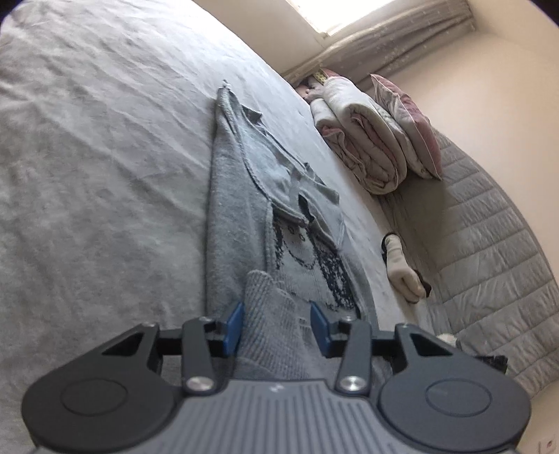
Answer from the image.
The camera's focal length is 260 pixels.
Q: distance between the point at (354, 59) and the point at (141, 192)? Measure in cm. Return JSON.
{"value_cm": 240}
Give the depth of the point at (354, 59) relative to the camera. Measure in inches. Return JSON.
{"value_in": 70}
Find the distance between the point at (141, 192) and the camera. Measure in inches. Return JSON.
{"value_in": 6}
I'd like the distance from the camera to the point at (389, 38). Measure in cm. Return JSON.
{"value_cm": 156}
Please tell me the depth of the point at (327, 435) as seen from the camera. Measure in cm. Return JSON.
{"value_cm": 4}
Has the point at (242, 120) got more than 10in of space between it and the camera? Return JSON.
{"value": true}
